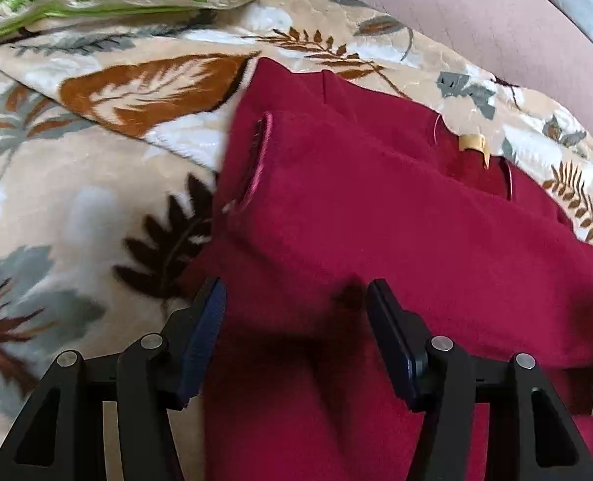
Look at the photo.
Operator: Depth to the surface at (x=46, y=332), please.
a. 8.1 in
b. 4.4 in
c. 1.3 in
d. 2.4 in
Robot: b
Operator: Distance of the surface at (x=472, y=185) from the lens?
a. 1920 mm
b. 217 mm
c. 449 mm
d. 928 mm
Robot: b
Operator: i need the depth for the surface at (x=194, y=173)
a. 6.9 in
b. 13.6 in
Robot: a
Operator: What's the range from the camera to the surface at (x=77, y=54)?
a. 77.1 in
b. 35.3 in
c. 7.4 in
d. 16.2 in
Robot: c
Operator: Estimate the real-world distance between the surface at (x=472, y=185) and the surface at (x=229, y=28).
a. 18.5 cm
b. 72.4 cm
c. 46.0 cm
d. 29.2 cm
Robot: d
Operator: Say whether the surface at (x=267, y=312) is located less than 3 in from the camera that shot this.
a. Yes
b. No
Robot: b
